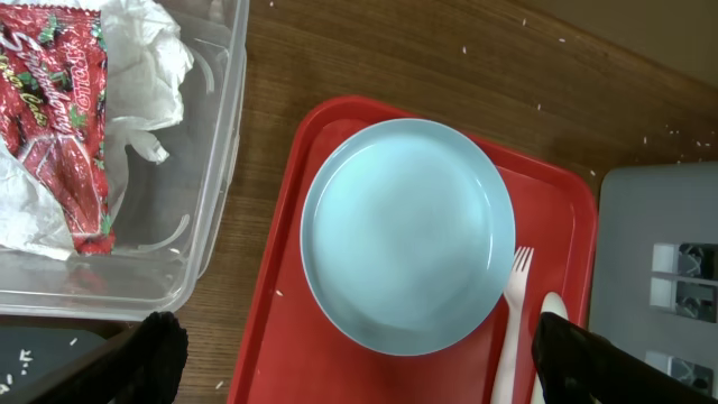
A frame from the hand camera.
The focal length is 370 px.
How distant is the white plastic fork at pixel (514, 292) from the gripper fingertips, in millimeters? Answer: About 275 millimeters.
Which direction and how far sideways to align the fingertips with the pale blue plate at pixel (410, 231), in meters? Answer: Right 0.042 meters.
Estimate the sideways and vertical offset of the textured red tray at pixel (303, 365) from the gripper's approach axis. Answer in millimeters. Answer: Left 42 millimeters, down 160 millimeters.
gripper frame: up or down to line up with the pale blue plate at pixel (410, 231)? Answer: Down.
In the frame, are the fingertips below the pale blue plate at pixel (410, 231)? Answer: Yes.
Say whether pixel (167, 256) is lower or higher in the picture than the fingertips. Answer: Higher.
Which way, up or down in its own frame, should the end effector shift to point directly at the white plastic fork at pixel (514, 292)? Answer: Down.
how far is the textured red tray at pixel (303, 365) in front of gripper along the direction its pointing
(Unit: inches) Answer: About 4.8 inches.
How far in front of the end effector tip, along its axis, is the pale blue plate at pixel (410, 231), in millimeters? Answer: About 192 millimeters.
